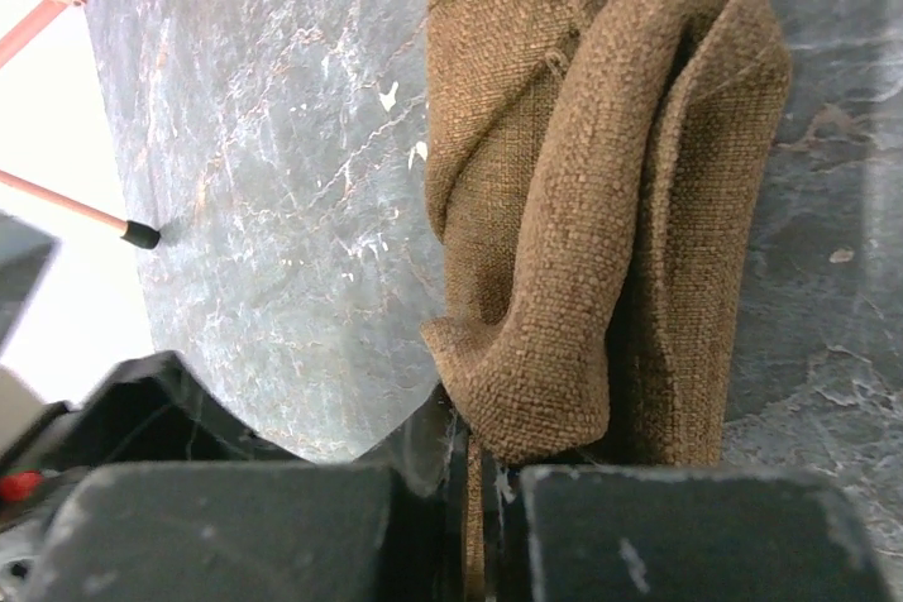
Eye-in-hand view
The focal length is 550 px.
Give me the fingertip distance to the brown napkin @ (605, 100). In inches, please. 3.2
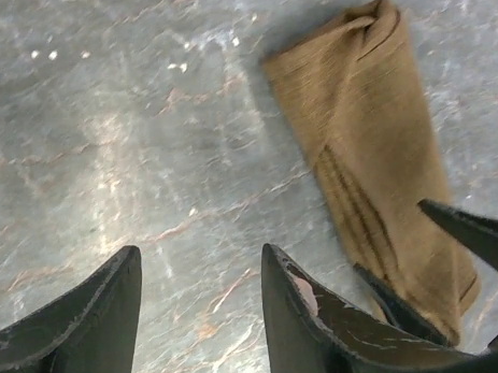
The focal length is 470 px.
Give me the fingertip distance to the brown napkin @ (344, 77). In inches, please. 5.6
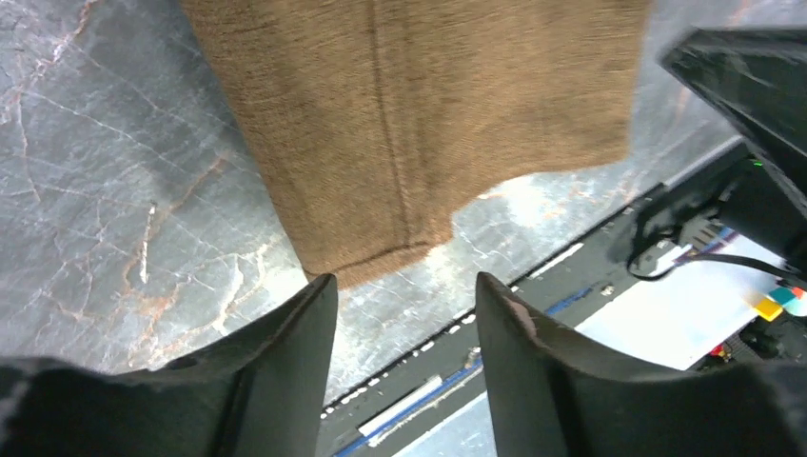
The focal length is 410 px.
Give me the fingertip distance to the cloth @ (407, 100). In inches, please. 2.5
